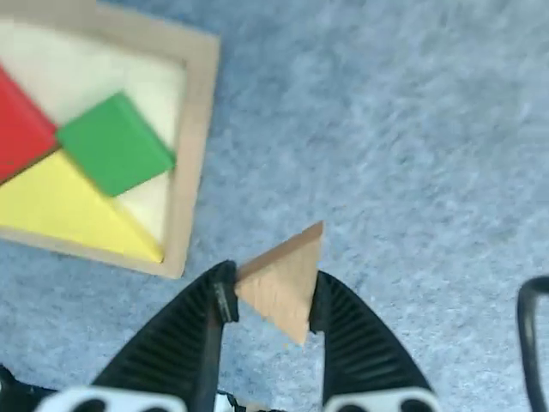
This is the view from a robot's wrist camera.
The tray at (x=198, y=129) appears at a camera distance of 15.3 centimeters.
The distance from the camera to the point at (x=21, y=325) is 23.4 centimeters.
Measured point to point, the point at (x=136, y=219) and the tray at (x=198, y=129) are 6.2 centimeters apart.
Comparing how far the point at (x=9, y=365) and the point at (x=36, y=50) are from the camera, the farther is the point at (x=9, y=365).
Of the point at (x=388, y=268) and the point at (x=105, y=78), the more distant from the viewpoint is the point at (x=388, y=268).
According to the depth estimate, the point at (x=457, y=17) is 13.6 centimeters from the camera.
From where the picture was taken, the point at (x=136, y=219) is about 18.6 centimeters away.
